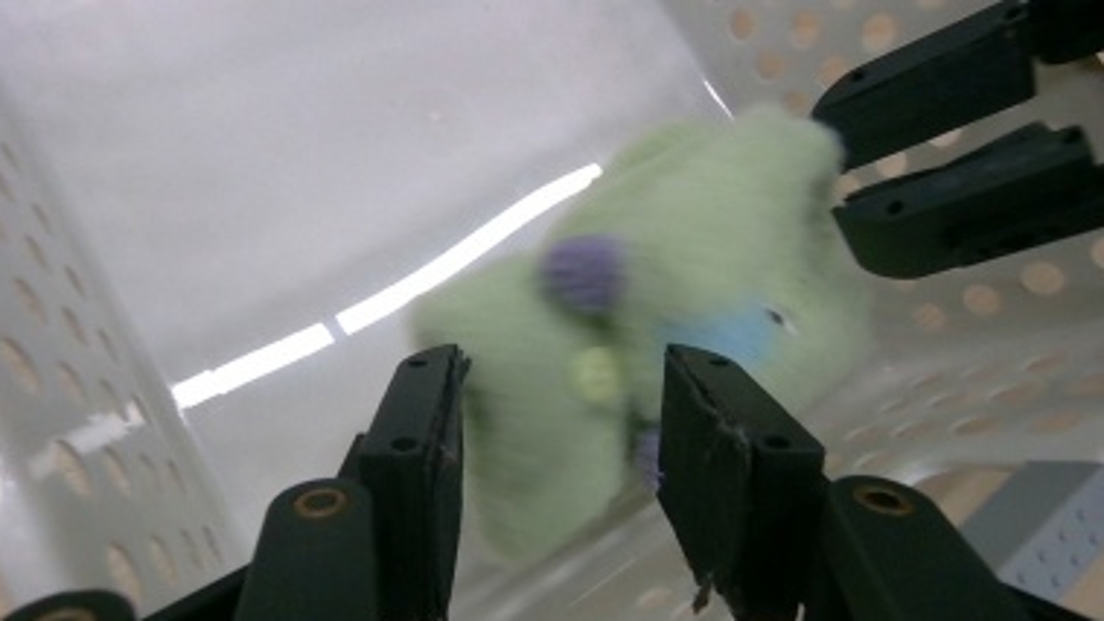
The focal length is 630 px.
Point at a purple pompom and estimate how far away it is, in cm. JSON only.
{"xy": [586, 258], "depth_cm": 11.5}
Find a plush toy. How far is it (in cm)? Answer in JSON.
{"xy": [694, 255], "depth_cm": 12.8}
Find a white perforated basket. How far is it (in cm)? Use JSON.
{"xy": [196, 167], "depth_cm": 16.1}
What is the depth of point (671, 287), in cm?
12.4
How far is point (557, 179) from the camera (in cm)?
18.9
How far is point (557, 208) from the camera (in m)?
0.19
